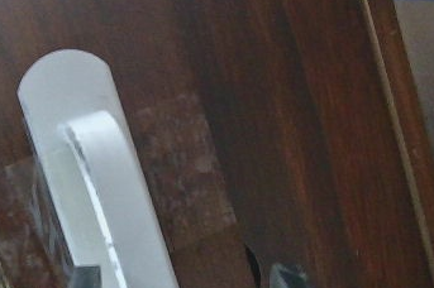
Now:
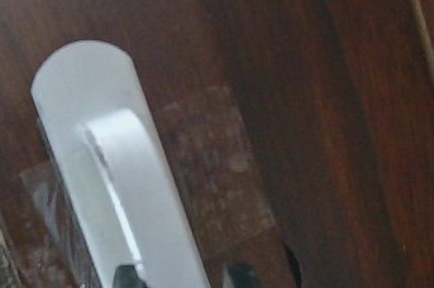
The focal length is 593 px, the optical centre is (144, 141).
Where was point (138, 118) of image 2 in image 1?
[114, 120]
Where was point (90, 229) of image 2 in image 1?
[65, 222]
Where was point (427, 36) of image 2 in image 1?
[381, 58]
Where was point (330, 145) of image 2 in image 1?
[290, 156]
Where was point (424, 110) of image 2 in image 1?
[377, 126]
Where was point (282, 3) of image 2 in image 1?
[249, 23]
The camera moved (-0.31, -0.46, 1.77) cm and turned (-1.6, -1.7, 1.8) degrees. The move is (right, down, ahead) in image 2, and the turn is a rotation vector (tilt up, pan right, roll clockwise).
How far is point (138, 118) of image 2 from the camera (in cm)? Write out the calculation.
In image 1: (114, 120)
Lens distortion: small
Corrected for the turn = (114, 120) rotated by (1.6, 1.7, -1.8) degrees = (131, 104)
Disparity in y = 104 - 118 = -14 px
Pixels from centre = 104 - 141 = -37 px
Depth = (focal length * move down - pixels from centre * move ahead) / disparity = (593 * (-0.46) - (-37) * 1.77) / (-14) = (-272.78 - (-65.49)) / (-14) = -207.29 / (-14) = 14.8 cm
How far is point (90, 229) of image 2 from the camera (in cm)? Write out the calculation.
In image 1: (65, 222)
Lens distortion: small
Corrected for the turn = (65, 222) rotated by (1.6, 1.7, -1.8) degrees = (85, 207)
Disparity in y = 207 - 229 = -22 px
Pixels from centre = 207 - 141 = 66 px
Depth = (focal length * move down - pixels from centre * move ahead) / disparity = (593 * (-0.46) - 66 * 1.77) / (-22) = (-272.78 - 116.82) / (-22) = -389.6 / (-22) = 17.7 cm
